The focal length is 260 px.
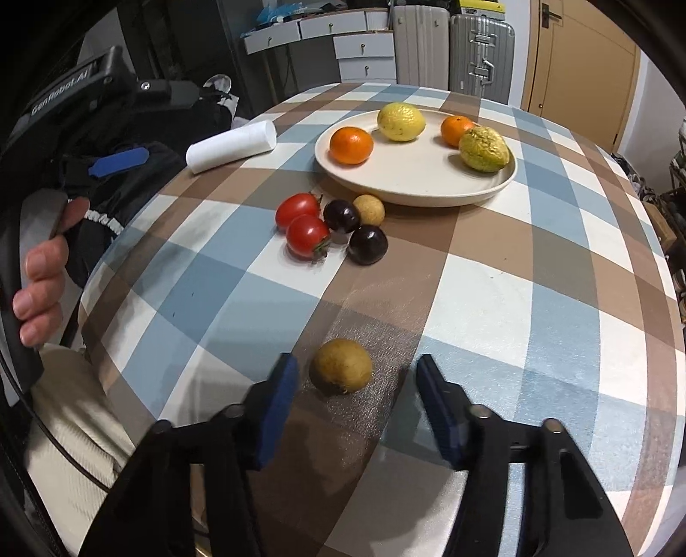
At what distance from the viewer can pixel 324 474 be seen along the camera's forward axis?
0.11 m

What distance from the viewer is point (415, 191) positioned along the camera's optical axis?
0.21m

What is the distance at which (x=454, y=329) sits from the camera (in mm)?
145

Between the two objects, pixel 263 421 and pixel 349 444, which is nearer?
pixel 263 421

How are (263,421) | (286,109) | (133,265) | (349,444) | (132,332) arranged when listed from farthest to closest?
(286,109), (133,265), (132,332), (349,444), (263,421)

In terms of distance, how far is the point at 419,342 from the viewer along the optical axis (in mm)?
144

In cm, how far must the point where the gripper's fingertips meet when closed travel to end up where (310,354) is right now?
3.3

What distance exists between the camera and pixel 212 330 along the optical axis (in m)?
0.16

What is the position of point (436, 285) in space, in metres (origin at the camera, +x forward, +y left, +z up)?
(0.163, -0.052, 0.007)

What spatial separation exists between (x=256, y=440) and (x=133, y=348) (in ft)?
0.60

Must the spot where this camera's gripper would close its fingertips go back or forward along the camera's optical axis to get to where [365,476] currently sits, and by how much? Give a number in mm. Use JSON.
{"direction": "back", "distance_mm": 20}

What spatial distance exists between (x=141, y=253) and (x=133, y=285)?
47mm

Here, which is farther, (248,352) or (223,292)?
(223,292)

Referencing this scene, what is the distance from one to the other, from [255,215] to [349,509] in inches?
9.28

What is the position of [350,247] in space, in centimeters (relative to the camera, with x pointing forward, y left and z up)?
(16.9, 0.3, 3.2)

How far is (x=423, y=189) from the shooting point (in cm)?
20.9

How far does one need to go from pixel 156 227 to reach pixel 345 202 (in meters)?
0.25

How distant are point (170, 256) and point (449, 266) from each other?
25.0cm

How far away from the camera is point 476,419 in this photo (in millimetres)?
70

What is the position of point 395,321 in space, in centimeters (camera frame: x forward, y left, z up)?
(15.3, -2.3, -1.4)

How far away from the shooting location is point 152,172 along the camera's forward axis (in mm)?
403

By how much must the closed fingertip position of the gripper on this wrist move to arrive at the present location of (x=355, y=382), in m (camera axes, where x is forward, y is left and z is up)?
(-0.009, 0.001, -0.004)

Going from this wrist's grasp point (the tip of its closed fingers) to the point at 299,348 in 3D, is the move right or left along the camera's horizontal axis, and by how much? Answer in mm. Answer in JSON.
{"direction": "left", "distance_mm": 34}

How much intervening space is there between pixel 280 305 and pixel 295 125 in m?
0.32

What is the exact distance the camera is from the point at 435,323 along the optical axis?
0.489 ft

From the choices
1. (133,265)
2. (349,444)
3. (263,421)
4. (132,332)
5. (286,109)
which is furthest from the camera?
(286,109)

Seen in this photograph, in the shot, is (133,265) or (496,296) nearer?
(496,296)
